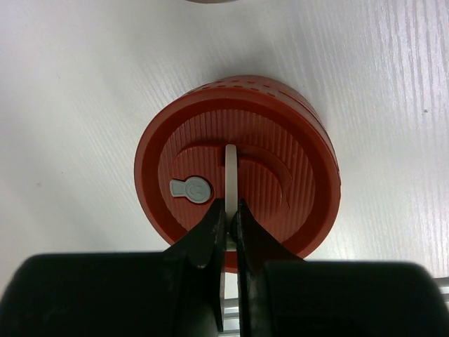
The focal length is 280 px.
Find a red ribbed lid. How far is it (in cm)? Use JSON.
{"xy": [289, 178], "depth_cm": 13.8}
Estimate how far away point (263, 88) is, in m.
0.134
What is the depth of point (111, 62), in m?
0.203
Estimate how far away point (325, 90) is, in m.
0.182
